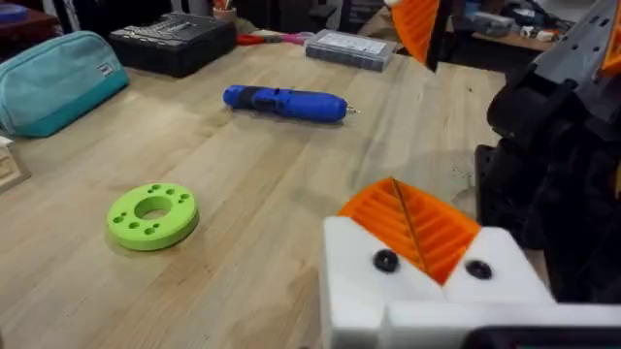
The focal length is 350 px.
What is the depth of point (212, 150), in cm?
50.5
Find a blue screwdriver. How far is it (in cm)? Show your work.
Pixel: (285, 101)
Edge pixels: (223, 95), (349, 111)
Size in the image = √((349 − 223)² + (111 − 95)²) = 127 px
Physical size ≈ 21.0 cm
Depth = focal length × physical size / size in the image = 350 × 21.0 / 127 = 57.9 cm
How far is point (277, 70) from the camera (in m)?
0.757
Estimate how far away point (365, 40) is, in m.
0.870
